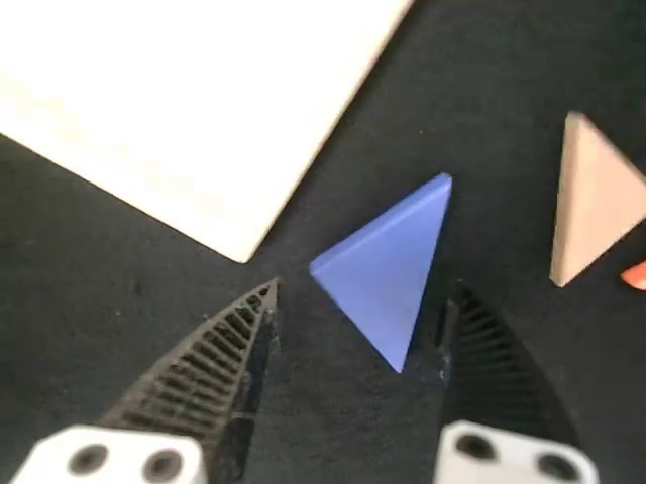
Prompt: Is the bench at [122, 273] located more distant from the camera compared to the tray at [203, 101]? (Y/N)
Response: Y

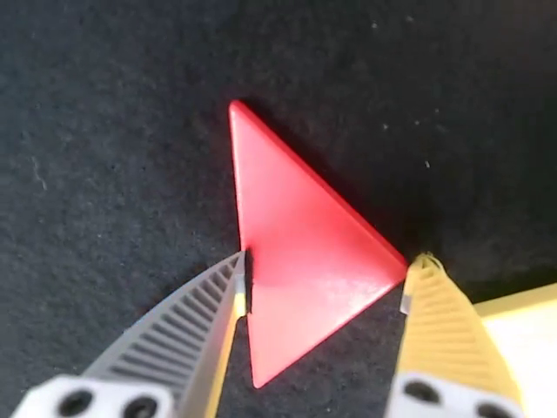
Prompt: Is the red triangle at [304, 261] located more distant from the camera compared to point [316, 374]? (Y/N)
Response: N

